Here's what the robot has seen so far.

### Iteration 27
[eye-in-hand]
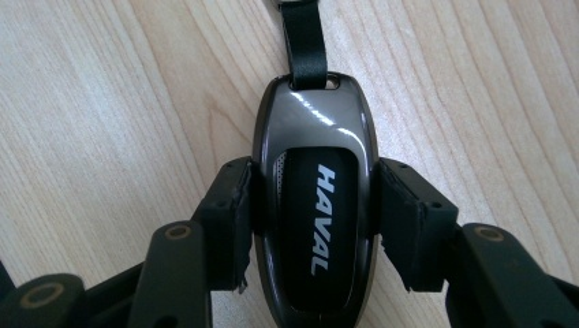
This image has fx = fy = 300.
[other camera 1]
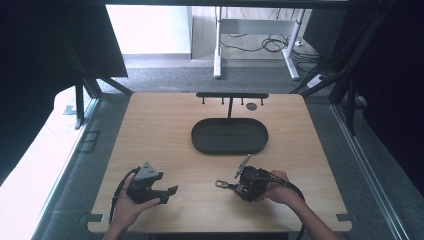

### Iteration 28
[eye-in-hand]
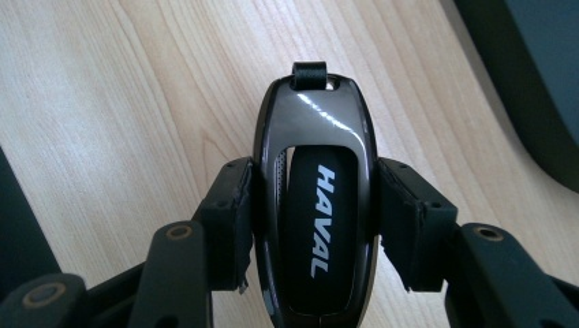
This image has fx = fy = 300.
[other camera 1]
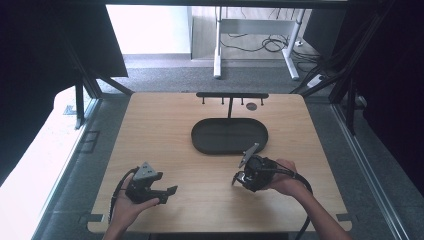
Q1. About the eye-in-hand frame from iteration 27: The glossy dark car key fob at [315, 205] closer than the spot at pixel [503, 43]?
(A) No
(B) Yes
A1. (B)

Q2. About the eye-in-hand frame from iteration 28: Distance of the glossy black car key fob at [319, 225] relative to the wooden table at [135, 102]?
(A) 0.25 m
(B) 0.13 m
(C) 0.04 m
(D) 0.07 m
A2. (B)

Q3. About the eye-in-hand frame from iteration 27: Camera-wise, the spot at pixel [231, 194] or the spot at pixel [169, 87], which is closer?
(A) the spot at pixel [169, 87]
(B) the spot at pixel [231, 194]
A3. (B)

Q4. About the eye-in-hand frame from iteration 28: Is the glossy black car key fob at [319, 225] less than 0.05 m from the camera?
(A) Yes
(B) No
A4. (B)

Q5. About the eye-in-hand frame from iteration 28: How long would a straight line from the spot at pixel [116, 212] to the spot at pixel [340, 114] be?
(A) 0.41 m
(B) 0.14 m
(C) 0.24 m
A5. (B)

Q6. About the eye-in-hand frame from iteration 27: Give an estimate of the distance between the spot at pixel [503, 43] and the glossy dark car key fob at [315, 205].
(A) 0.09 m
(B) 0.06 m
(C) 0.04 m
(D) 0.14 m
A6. (A)

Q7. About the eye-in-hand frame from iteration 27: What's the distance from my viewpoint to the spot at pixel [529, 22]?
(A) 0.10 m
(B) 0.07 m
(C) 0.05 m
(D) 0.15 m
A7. (A)

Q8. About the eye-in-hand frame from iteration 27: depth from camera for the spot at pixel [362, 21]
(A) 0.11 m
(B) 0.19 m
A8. (A)

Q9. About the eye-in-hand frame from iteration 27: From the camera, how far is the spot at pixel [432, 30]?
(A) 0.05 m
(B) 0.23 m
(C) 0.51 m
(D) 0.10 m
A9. (D)

